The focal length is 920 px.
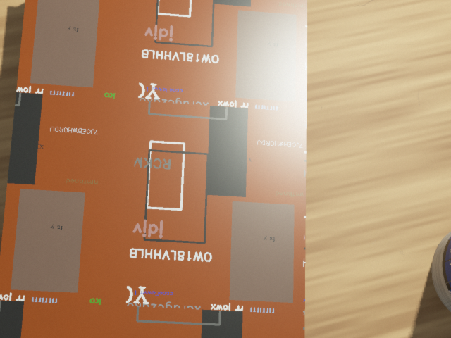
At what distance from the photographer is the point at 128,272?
0.394 m

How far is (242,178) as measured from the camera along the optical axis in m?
0.411

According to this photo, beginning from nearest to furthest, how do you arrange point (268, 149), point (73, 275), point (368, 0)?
point (73, 275) < point (268, 149) < point (368, 0)

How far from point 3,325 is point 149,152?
9.7cm

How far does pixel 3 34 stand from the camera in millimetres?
445

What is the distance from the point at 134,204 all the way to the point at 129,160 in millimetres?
20

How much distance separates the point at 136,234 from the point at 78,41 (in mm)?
93

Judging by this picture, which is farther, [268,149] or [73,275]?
[268,149]

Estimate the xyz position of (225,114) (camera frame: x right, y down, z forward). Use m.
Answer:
(0.000, -0.025, 0.418)

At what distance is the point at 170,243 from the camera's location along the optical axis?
400 mm

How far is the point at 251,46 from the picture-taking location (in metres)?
0.429

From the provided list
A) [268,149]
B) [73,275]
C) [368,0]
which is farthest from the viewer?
[368,0]

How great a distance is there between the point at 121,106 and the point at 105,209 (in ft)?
0.156

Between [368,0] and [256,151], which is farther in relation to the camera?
[368,0]

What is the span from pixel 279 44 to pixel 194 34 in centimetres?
4.0

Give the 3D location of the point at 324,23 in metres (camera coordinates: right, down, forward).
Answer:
(0.050, -0.073, 0.466)

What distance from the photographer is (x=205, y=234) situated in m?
0.402

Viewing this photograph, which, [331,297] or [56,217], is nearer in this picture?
[56,217]

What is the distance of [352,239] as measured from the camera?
17.23 inches

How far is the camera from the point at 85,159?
40.5 cm

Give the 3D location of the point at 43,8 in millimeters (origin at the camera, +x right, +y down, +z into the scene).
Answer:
(-83, -73, 422)

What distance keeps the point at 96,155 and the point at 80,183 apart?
0.015 m

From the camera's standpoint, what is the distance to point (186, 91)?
0.419 m
